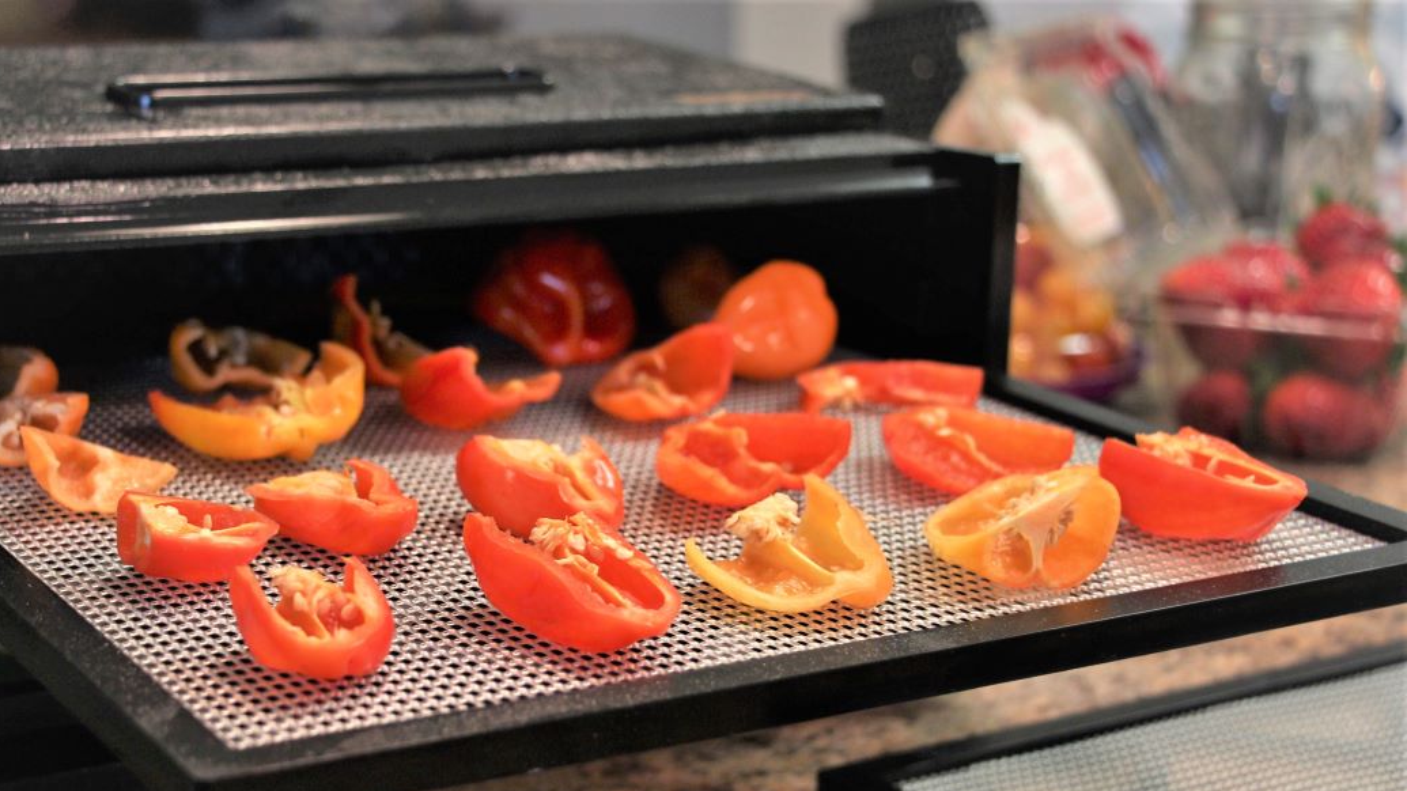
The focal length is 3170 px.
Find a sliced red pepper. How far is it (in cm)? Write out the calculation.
Position in the image: (572, 582)
Edges: (461, 537), (674, 619)
Span in pixels = √((674 - 461)² + (619 - 537)²) = 228 px
True span ≈ 5.7 cm
Depth = focal length × true span / span in pixels = 3170 × 5.7 / 228 = 79.2 cm
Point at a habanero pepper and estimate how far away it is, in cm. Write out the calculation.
Position in the image: (558, 299)
Edges: (488, 272), (635, 328)
Span in pixels = √((635 - 488)² + (328 - 272)²) = 157 px
True span ≈ 5.2 cm
Depth = focal length × true span / span in pixels = 3170 × 5.2 / 157 = 105.0 cm
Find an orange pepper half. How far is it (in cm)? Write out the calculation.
Position in the image: (273, 413)
Edges: (173, 435), (363, 392)
Span in pixels = √((363 - 173)² + (435 - 392)²) = 195 px
True span ≈ 5.6 cm
Depth = focal length × true span / span in pixels = 3170 × 5.6 / 195 = 91.0 cm
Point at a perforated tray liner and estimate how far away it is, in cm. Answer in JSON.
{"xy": [452, 598], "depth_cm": 81.3}
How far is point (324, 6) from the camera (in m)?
1.34
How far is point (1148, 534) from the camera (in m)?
0.86
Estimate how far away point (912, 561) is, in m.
0.84
